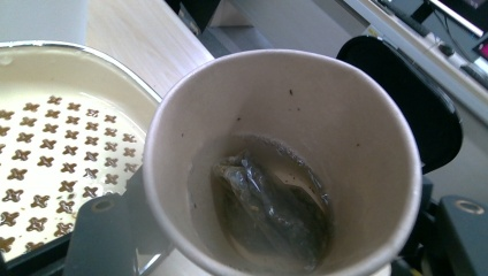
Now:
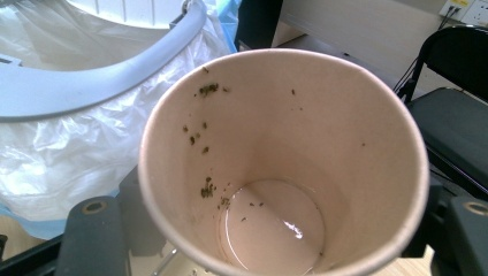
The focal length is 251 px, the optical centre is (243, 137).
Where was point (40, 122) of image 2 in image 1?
out of view
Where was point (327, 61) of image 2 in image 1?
moved
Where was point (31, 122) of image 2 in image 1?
out of view
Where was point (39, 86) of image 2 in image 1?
out of view
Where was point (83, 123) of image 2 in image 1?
out of view
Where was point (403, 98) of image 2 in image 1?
hidden
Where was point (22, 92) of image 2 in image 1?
out of view
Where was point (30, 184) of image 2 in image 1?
out of view
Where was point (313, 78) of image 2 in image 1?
moved
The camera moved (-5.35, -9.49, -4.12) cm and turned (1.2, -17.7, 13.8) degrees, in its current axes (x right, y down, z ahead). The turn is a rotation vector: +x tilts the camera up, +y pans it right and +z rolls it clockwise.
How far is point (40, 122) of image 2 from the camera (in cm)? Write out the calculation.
In image 1: out of view, so can't triangulate
Depth by eye ≈ 13.0 cm
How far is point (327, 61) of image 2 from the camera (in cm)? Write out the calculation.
In image 1: it moved, so can't triangulate
Depth by eye ≈ 8.9 cm
